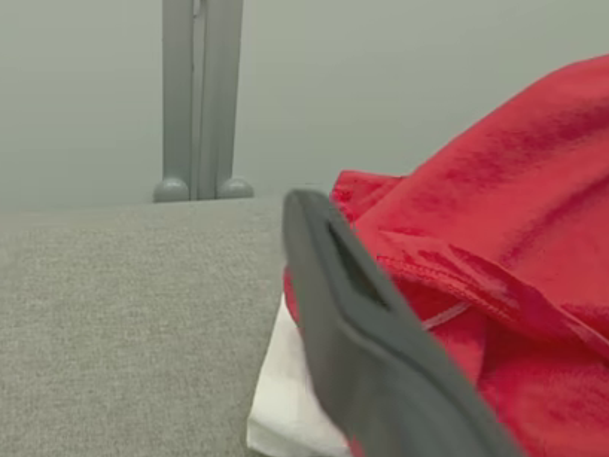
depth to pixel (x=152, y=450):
0.28 metres
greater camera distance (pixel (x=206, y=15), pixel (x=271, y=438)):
Pixel (x=206, y=15)
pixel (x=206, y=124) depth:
0.77 metres
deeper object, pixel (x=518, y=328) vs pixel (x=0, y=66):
Pixel (x=0, y=66)
